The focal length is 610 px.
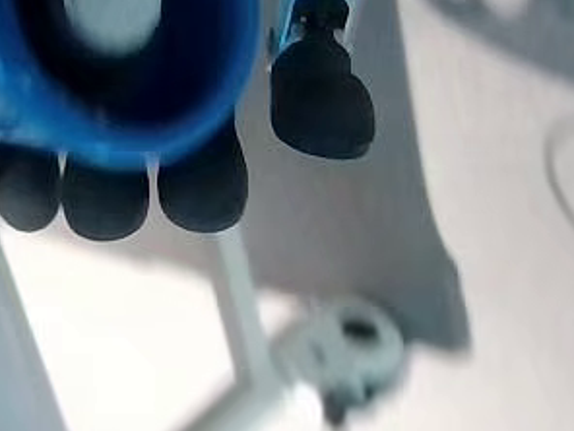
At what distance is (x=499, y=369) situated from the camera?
64.9 cm

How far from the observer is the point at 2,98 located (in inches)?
2.49

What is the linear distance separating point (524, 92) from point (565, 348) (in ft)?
0.751

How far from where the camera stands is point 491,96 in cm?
54.0

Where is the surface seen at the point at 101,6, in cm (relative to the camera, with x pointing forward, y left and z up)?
(6.8, 2.1, 2.5)

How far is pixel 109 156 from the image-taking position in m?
0.074

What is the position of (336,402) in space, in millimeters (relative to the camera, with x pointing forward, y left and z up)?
(623, -42, -176)

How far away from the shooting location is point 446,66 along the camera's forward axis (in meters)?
0.540

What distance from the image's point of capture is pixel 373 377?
629 mm

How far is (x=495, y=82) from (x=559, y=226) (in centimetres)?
13.1

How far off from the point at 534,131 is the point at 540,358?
0.689ft

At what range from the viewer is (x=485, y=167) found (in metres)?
0.569

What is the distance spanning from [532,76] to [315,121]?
1.490 ft

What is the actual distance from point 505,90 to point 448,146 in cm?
6.2

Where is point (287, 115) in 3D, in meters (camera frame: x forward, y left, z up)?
(0.120, 0.000, 0.019)

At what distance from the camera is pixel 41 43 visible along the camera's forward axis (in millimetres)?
64

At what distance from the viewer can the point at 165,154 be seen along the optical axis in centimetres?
7.8
